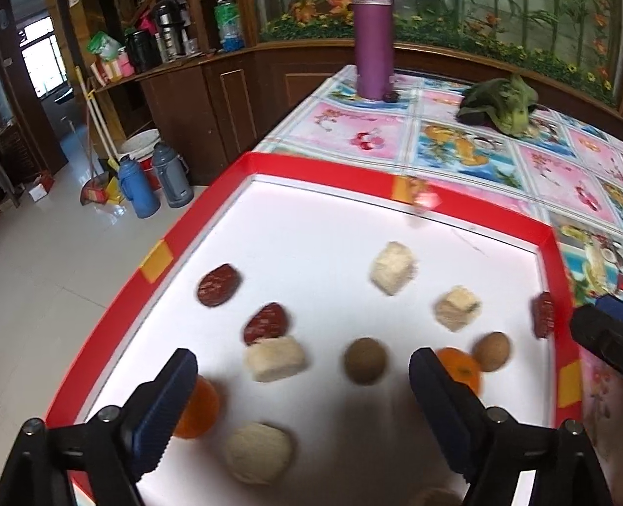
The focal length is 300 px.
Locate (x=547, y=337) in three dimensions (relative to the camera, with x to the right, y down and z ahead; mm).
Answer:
(150, 50, 142)

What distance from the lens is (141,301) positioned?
0.523 feet

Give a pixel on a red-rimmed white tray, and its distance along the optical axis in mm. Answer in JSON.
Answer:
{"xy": [345, 172], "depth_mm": 221}

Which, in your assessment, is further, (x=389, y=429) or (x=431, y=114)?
(x=431, y=114)

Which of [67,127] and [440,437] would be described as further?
[67,127]

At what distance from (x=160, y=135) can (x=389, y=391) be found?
5.495 feet

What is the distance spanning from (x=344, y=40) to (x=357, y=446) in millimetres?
1282

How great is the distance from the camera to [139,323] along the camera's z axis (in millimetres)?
159

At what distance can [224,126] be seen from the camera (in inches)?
51.41

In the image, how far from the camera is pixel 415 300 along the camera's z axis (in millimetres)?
167

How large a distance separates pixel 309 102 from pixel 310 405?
1.233 ft

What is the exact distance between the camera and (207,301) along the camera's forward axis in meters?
0.16

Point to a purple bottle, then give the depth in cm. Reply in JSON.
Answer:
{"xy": [373, 62], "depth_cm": 37.5}

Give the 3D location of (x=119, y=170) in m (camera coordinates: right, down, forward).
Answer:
(-0.966, -0.437, 1.270)

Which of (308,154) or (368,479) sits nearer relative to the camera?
(368,479)

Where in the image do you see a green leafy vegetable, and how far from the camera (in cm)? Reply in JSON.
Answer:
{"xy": [504, 103], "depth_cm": 29.9}

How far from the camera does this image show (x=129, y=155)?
133.8 centimetres

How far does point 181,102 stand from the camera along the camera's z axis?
1215 millimetres

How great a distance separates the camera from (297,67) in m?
1.11

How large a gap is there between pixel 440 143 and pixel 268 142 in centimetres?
19.4
